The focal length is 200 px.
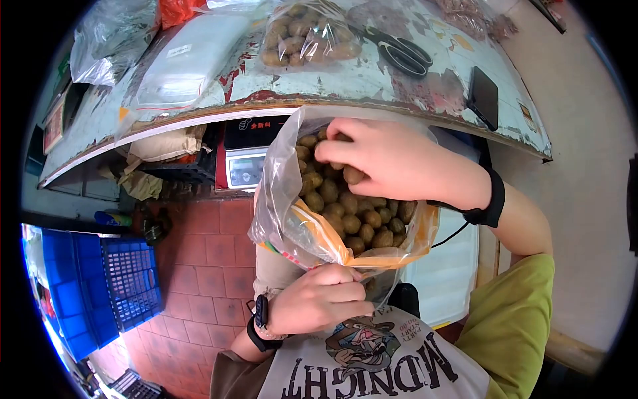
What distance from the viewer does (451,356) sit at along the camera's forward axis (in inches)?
6.87

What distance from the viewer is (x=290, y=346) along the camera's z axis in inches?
11.05

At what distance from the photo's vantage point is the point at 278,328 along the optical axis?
208 millimetres

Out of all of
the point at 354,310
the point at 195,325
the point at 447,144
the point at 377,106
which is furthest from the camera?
the point at 195,325

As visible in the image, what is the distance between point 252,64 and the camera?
0.684 ft

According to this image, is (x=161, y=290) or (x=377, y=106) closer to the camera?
(x=377, y=106)

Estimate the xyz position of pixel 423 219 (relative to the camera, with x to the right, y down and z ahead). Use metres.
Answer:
(0.112, 0.017, 0.236)

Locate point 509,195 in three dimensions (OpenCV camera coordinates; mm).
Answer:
(205, -12, 171)

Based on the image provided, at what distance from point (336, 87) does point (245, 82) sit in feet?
0.374

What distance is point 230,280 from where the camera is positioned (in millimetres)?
807

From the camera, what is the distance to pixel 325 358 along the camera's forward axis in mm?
230

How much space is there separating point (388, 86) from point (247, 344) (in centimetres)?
45.4

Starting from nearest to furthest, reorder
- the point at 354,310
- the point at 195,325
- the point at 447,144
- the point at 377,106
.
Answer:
the point at 354,310, the point at 377,106, the point at 447,144, the point at 195,325

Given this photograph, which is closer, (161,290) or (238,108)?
(238,108)

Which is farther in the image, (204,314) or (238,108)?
(204,314)

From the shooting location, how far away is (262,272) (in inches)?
15.43

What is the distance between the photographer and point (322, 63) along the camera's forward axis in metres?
0.220

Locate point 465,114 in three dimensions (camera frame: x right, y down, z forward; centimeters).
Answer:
(21.4, -14.8, 25.7)

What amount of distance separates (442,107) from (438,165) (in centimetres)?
15.5

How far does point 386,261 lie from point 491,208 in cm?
12.4

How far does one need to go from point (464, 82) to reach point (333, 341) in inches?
20.31

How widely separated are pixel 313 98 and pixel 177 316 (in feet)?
3.872

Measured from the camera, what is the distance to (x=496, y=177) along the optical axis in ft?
0.532
